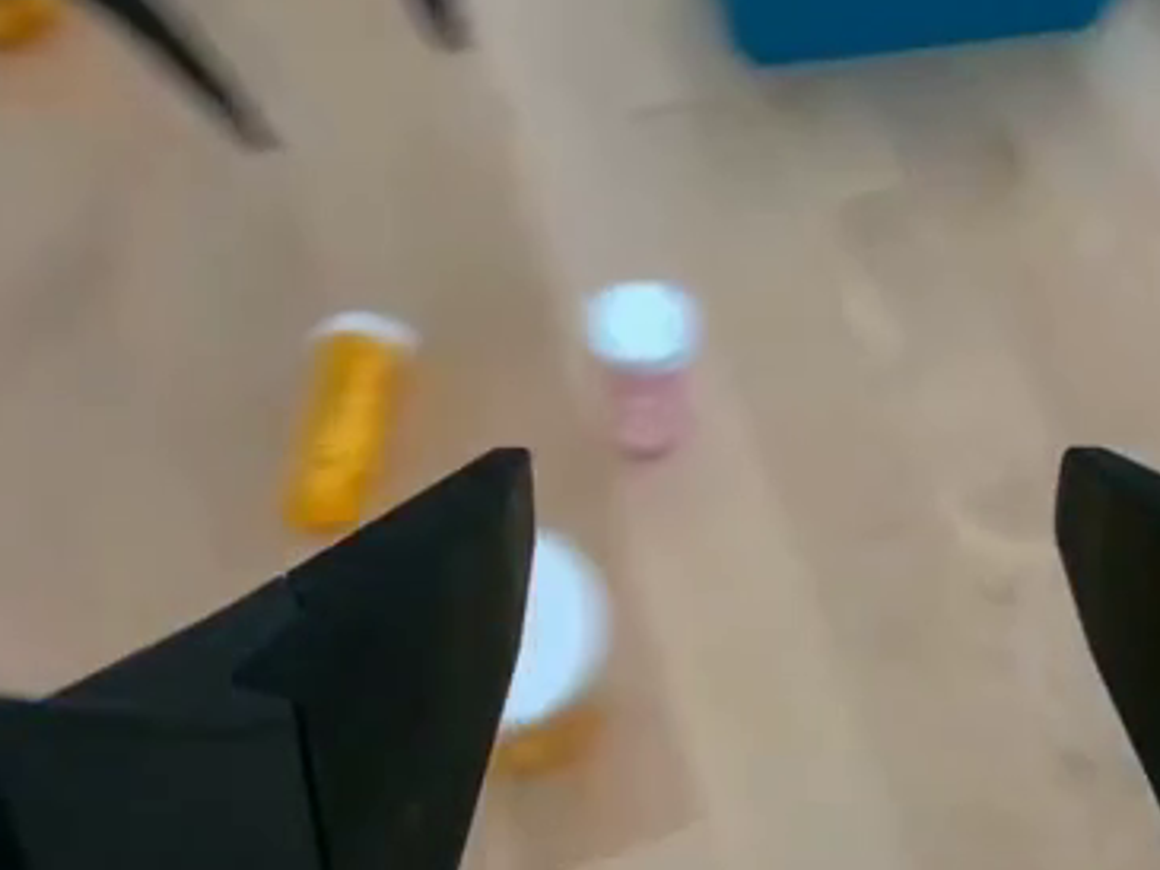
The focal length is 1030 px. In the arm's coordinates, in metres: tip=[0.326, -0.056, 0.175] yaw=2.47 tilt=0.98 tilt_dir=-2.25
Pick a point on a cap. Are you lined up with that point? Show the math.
Cap: at (643, 325)
Where the gripper would land if lowered straight down: (724, 807)
Error right in the picture ≈ -0.022 m
Error up in the picture ≈ 0.105 m
Picture right, in the arm's axes = (cos(yaw), sin(yaw)) = (cos(2.47), sin(2.47)) = (-0.783, 0.622)
Picture up, in the arm's axes = (-sin(yaw), cos(yaw)) = (-0.622, -0.783)
Move = error right * picture right + error up * picture up = -0.022 * (-0.783, 0.622) + 0.105 * (-0.622, -0.783) = (-0.048, -0.096) m
New position = tip + move = (0.326, -0.056) + (-0.048, -0.096) = (0.278, -0.152) m
Distance to move = sqrt((-0.048)^2 + (-0.096)^2) = 0.107 m
Lined up (within 0.02 m)? 0.107 >= 0.02, so no
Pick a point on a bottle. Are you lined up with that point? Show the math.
Bottle: at (367, 341)
Where the gripper would land if lowered straight down: (724, 807)
Error right in the picture ≈ -0.107 m
Error up in the picture ≈ 0.123 m
Picture right, in the arm's axes = (cos(yaw), sin(yaw)) = (cos(2.47), sin(2.47)) = (-0.783, 0.622)
Picture up, in the arm's axes = (-sin(yaw), cos(yaw)) = (-0.622, -0.783)
Move = error right * picture right + error up * picture up = -0.107 * (-0.783, 0.622) + 0.123 * (-0.622, -0.783) = (0.007, -0.163) m
New position = tip + move = (0.326, -0.056) + (0.007, -0.163) = (0.333, -0.219) m
Distance to move = sqrt(0.007^2 + (-0.163)^2) = 0.163 m
Lined up (within 0.02 m)? 0.163 >= 0.02, so no
